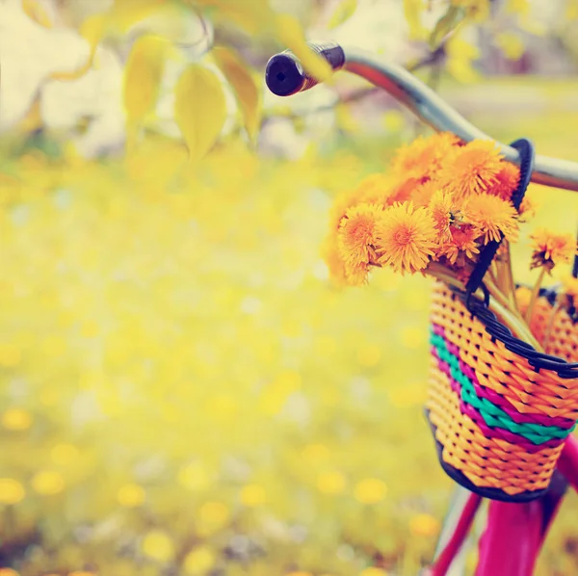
Find the distance between the yellow leaf seen at (199, 109) and the camera. Measure in m. Answer: 0.508 metres.
Camera-to-black handlebar grip seen at (294, 71) range, in m? Answer: 0.586 metres.
For this image, determine the depth of the flower stem seen at (535, 295). Measure in m. Answer: 0.682 metres.
Which is more close to camera, point (437, 314) or point (516, 360)? Answer: Point (516, 360).
how far away is the basket handle seen at (515, 199) from the camera in this shot
Measure in m. Answer: 0.629 metres.
If you measured straight from the yellow leaf seen at (199, 109) to the black handlebar grip seen at (294, 71) with a ruler, what would you get, in m? Answer: 0.104 metres.
I'd like the distance from the camera to point (502, 408). Measure in m. Answer: 0.627 metres.
Roughly how far is the basket handle seen at (515, 199) from point (516, 360) in the actual scene, in m? Answer: 0.115 metres.
